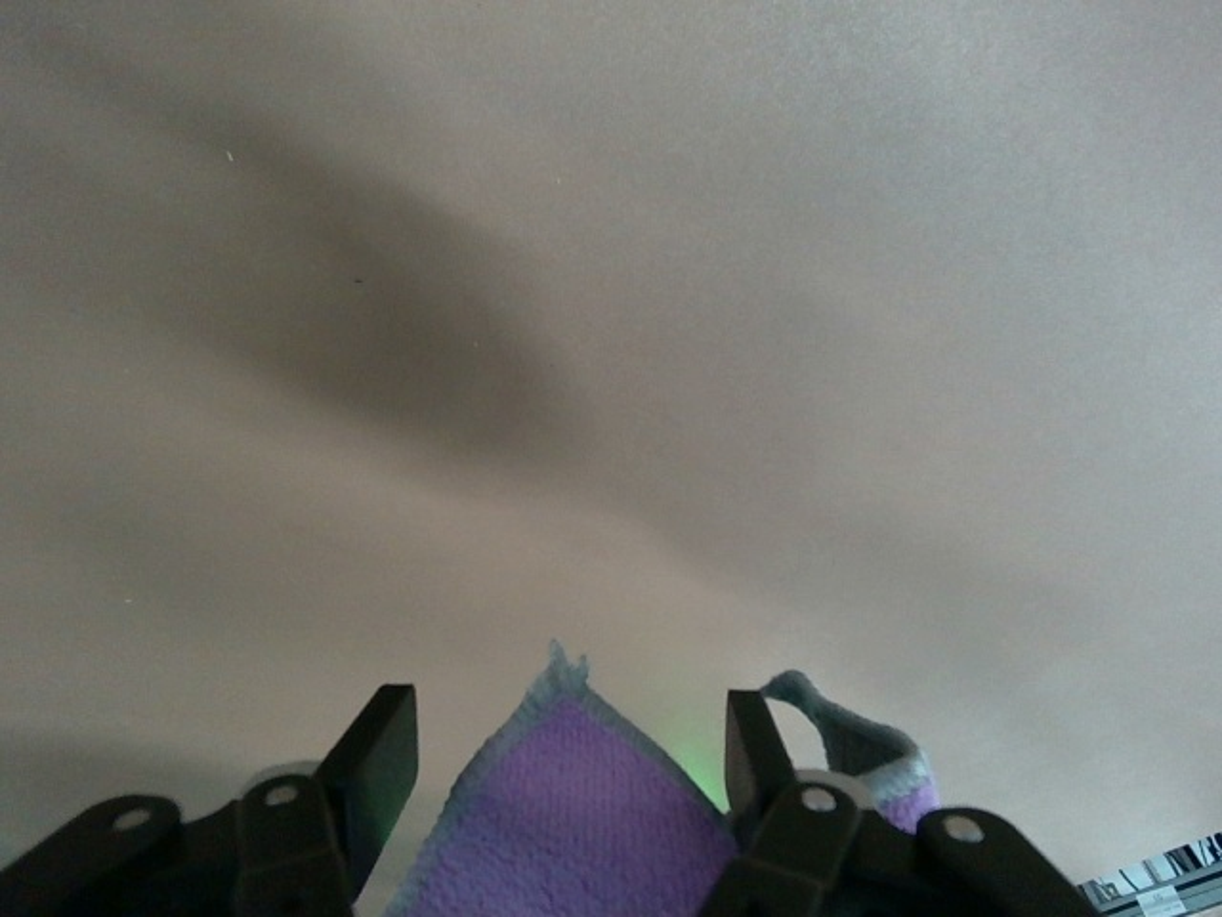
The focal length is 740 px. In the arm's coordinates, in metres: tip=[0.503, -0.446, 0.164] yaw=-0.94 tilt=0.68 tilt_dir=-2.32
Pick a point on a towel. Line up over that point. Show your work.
Towel: at (575, 812)
Where the gripper would land: (563, 686)
Gap right in the picture ≈ 0.000 m
Gap up in the picture ≈ 0.011 m (measured in the arm's xy plane; from this camera angle, the point appears below the landing spot)
Picture right, in the arm's axes = (cos(yaw), sin(yaw)) = (cos(-0.94), sin(-0.94)) = (0.590, -0.808)
Picture up, in the arm's axes = (-sin(yaw), cos(yaw)) = (0.808, 0.590)
Move = gap right × picture right + gap up × picture up = 0.000 × (0.590, -0.808) + 0.011 × (0.808, 0.590) = (0.009, 0.006) m
Goal = tip + move = (0.503, -0.446) + (0.009, 0.006) = (0.512, -0.440) m
Length of the move = √(0.009² + 0.006²) = 0.011 m
Lined up already (within 0.02 m)? 0.011 < 0.02, so yes
